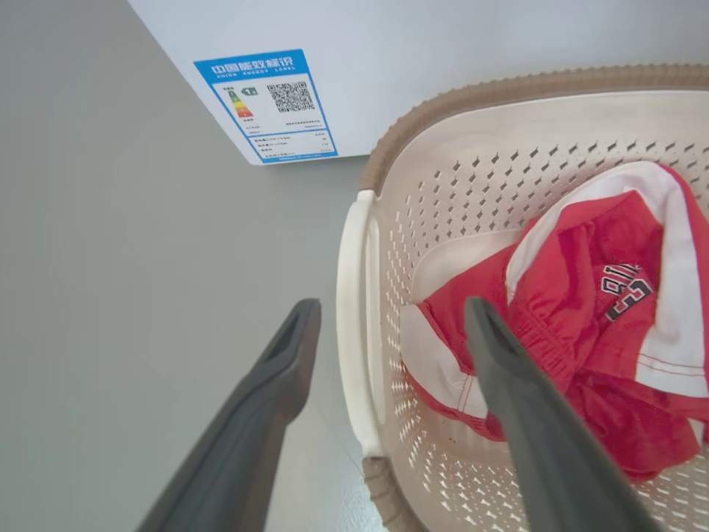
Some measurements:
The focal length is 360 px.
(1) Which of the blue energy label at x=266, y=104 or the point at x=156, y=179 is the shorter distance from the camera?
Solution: The blue energy label at x=266, y=104
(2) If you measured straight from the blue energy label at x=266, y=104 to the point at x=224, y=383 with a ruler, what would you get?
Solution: 22.7 cm
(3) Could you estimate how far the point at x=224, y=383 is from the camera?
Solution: 31.7 cm
